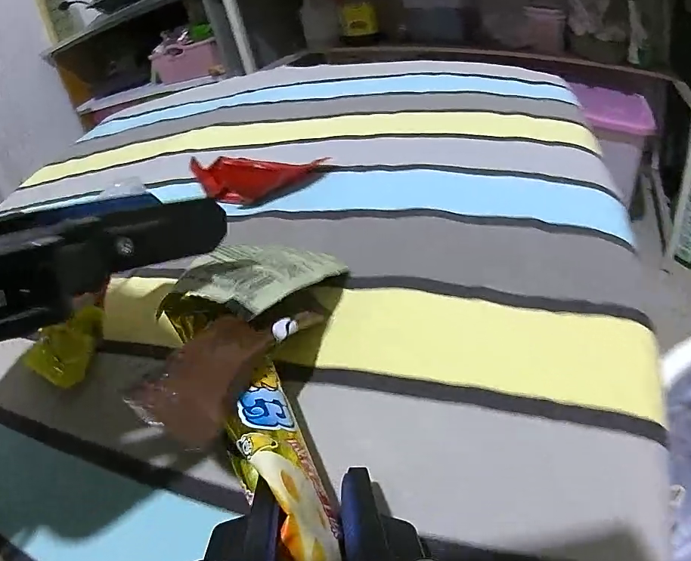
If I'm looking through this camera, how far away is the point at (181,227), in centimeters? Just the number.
13.5
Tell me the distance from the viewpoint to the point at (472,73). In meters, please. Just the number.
0.406
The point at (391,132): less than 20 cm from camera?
no
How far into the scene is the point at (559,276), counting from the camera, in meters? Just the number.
0.178
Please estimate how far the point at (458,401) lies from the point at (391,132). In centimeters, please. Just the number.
22.5
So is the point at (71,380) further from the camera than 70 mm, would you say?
yes
